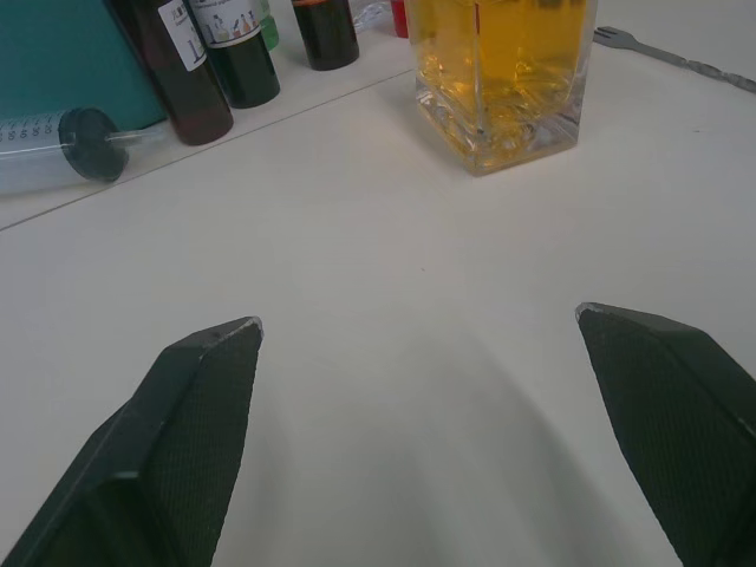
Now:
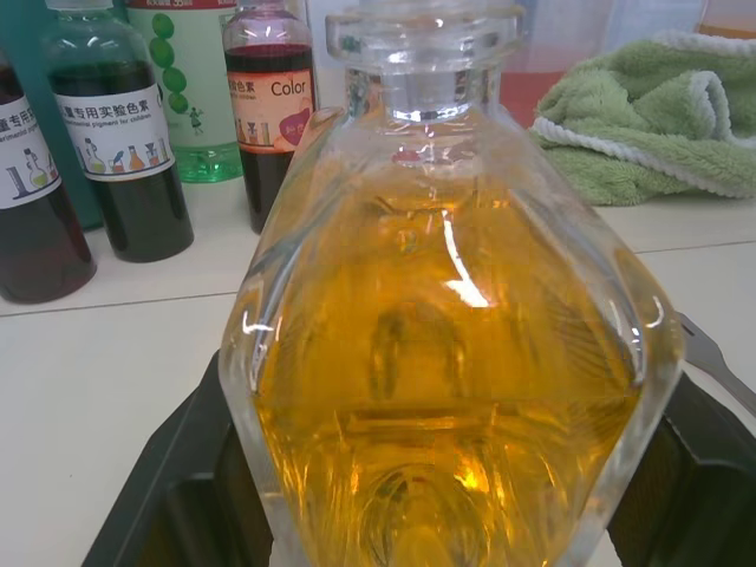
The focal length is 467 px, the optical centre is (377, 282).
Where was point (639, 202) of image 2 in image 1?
out of view
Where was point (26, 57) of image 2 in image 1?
out of view
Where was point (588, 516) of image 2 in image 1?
[582, 36]
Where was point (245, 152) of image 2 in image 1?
[300, 7]
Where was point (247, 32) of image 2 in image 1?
out of view
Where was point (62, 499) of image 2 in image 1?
[328, 181]
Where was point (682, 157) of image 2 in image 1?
out of view
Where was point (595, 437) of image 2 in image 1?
out of view
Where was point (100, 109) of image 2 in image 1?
out of view
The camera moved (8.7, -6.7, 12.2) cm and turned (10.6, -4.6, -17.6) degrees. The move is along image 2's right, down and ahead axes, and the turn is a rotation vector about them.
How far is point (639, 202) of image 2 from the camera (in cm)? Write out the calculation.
In image 1: out of view, so can't triangulate
Depth by eye ≈ 26.8 cm
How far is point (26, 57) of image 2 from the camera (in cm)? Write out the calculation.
In image 1: out of view, so can't triangulate
Depth by eye ≈ 18.3 cm
